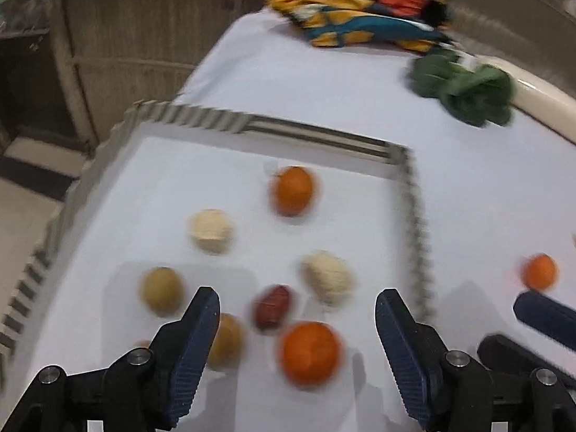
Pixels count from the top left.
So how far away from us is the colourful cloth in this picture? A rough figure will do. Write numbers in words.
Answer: thirty-nine centimetres
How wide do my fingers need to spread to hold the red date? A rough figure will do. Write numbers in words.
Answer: two centimetres
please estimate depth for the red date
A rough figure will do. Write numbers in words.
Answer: seventeen centimetres
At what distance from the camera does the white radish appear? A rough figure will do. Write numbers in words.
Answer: thirty-seven centimetres
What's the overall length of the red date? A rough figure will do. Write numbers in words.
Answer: three centimetres
